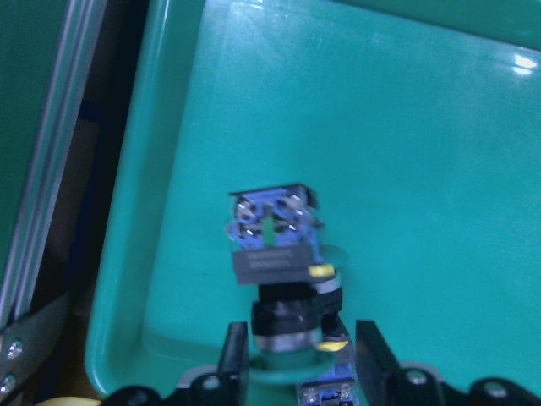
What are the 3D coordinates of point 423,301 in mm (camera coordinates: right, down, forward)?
(85, 58, 224)

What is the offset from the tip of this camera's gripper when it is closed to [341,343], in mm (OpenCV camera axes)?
(19, 4, 16)

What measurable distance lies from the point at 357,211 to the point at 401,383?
11.9 centimetres

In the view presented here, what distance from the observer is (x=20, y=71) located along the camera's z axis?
0.459 ft

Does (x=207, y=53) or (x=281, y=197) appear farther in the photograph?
(x=207, y=53)

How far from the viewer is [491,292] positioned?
0.739ft

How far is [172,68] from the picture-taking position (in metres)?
0.20

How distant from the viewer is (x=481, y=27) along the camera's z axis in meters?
0.21

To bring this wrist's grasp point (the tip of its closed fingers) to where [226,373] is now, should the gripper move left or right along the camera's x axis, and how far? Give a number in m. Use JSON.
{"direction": "left", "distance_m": 0.025}

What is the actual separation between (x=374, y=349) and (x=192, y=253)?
11.9cm

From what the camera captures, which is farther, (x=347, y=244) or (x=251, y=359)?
(x=347, y=244)

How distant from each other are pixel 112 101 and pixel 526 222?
0.24 meters

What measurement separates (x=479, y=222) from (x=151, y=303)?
7.48 inches

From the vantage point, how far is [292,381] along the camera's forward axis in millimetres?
159

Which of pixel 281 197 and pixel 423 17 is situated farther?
pixel 423 17

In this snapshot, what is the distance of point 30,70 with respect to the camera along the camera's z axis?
0.460 ft

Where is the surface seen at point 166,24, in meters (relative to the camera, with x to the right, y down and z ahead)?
(-0.052, -0.084, 0.186)

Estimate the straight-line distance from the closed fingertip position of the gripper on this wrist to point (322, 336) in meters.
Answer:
0.02

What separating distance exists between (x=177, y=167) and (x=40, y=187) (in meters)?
0.08

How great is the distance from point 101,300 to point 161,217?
51 millimetres

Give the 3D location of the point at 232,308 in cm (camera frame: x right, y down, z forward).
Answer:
(-2.4, 6.0, 21.8)

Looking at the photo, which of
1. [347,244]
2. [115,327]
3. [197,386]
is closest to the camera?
[197,386]

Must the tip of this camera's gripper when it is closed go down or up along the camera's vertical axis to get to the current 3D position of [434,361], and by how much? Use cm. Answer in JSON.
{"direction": "down", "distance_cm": 3.3}

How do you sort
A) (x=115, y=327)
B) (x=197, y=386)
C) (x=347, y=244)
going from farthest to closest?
(x=347, y=244) > (x=115, y=327) > (x=197, y=386)

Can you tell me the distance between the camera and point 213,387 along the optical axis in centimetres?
10.9

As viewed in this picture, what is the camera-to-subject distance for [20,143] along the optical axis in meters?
0.14

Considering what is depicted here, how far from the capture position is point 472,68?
217mm
